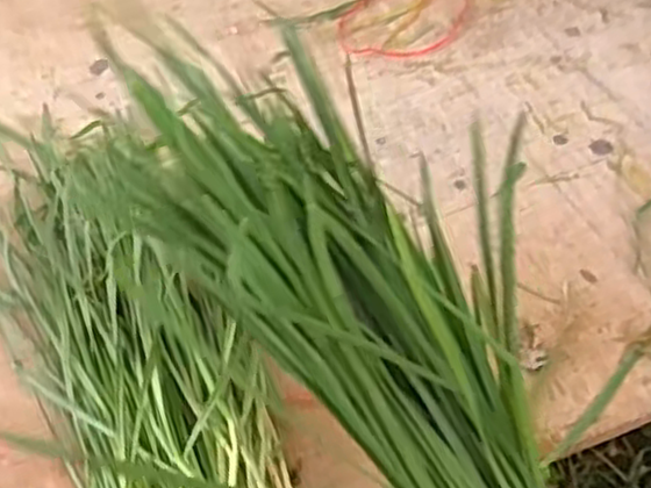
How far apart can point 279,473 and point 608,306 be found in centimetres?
25.6

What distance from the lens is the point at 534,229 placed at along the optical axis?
2.129 feet

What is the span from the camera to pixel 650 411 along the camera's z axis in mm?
535

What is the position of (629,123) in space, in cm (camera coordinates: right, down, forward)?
(24.9, -9.8, 71.6)

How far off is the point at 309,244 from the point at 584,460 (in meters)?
0.492

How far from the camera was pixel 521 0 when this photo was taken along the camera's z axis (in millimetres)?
838

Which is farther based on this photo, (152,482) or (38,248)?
(38,248)

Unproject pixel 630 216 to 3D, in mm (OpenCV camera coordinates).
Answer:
(224, -19, 640)

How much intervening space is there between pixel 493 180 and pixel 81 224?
0.324 m

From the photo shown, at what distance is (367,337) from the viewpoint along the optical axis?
365 mm

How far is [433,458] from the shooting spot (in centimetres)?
35.9

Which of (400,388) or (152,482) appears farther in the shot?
(152,482)

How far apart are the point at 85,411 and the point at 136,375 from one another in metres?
0.041

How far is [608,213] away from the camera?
0.648 metres

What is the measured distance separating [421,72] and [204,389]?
39.4 cm

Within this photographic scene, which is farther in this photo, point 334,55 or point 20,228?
point 334,55

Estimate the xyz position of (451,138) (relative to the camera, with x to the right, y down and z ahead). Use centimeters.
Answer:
(10.4, -8.7, 71.8)

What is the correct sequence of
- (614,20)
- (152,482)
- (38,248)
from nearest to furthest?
(152,482)
(38,248)
(614,20)

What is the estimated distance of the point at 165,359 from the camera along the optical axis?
0.532 meters

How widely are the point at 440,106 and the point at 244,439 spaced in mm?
371

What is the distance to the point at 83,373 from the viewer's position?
1.820ft

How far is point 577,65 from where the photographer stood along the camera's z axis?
2.519 feet

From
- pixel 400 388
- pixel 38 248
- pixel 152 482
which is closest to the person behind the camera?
pixel 400 388
